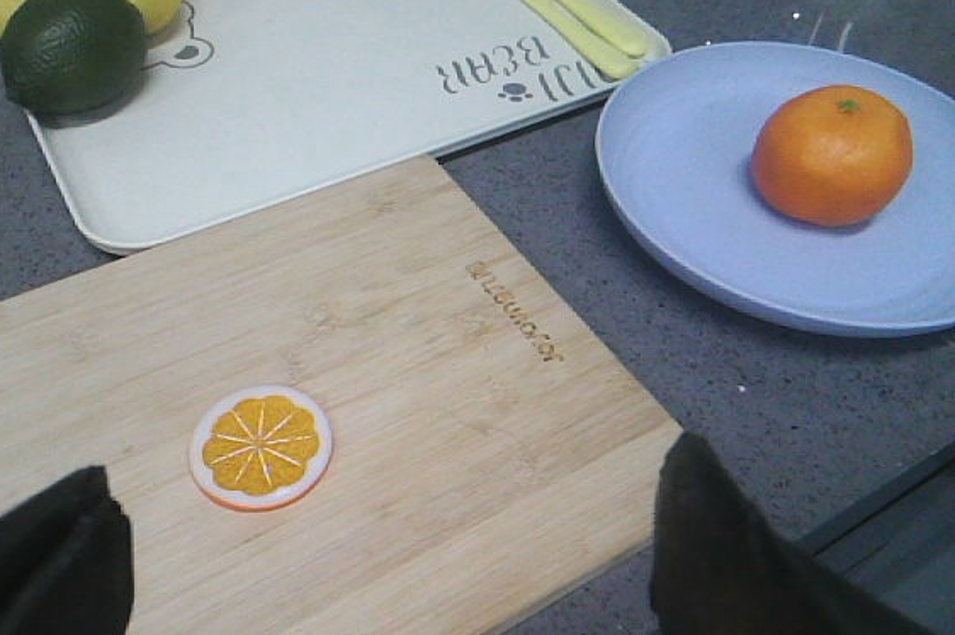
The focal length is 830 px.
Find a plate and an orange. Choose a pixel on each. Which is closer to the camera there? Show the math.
Plate: at (680, 124), depth ≈ 48.8 cm
Orange: at (831, 158), depth ≈ 40.5 cm
Comparison: 40.5 < 48.8
Closer to the camera: orange
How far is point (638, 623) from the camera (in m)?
0.306
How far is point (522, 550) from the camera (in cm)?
31.6
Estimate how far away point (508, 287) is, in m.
0.396
